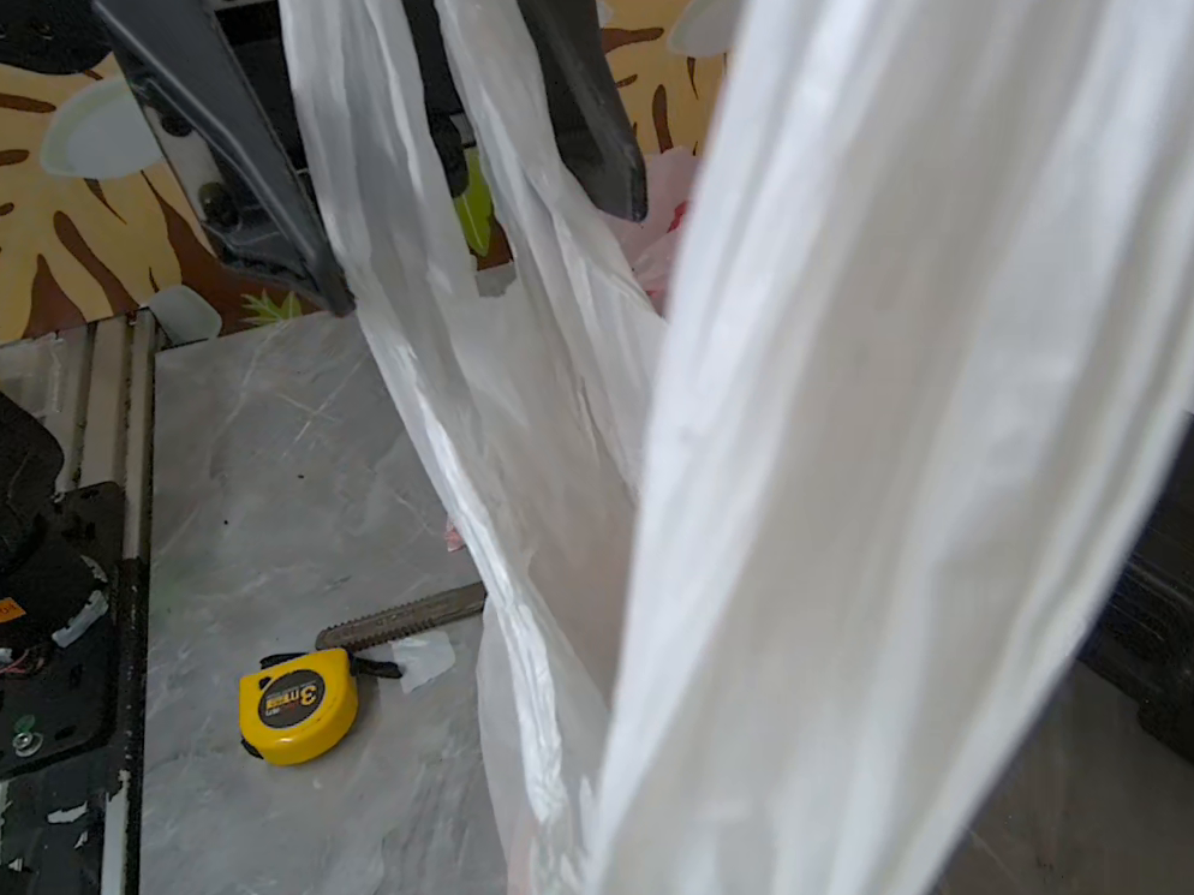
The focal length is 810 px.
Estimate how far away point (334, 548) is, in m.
0.55
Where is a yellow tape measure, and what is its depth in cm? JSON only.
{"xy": [299, 699], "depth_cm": 44.9}
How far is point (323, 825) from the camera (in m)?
0.43
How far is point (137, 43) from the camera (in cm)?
16.9
